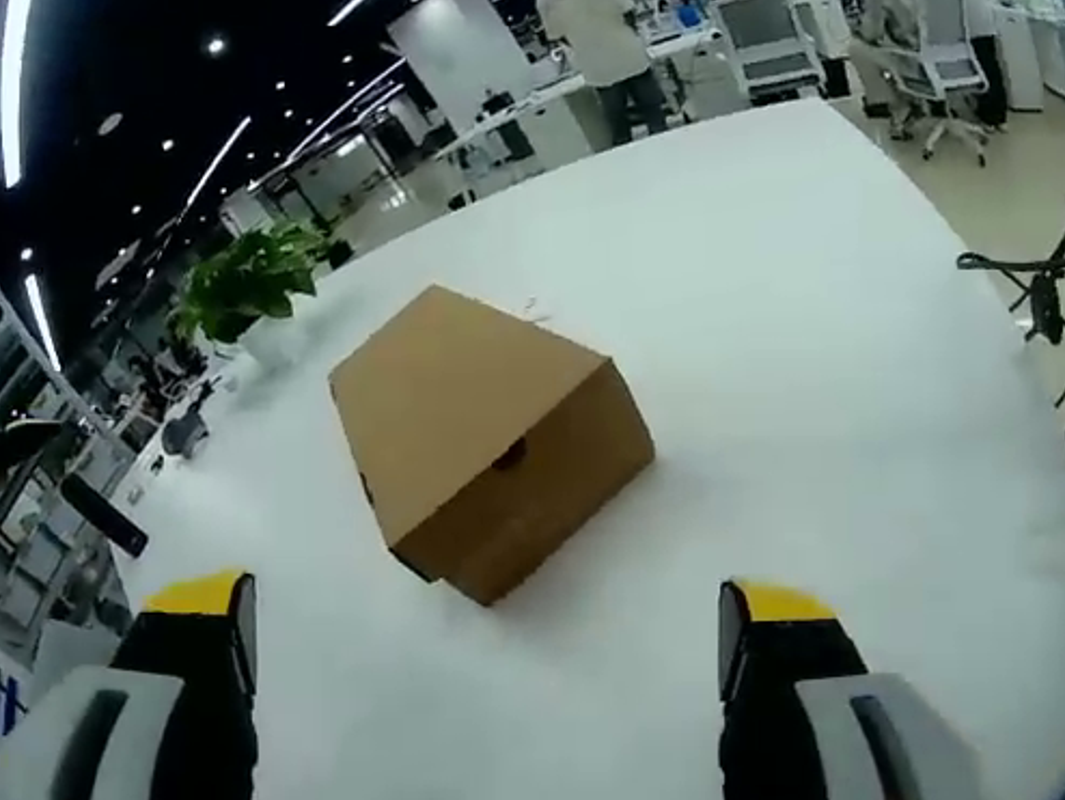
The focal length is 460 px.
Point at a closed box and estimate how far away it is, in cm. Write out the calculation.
Position in the image: (490, 436)
Edge pixels: (377, 523), (572, 340)
Size in the image = √((572 − 377)² + (523 − 340)²) = 267 px
Physical size ≈ 15.6 cm
Depth = focal length × physical size / size in the image = 460 × 15.6 / 267 = 26.9 cm
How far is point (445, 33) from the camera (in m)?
4.582
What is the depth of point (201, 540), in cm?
57.7
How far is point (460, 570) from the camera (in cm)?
24.5
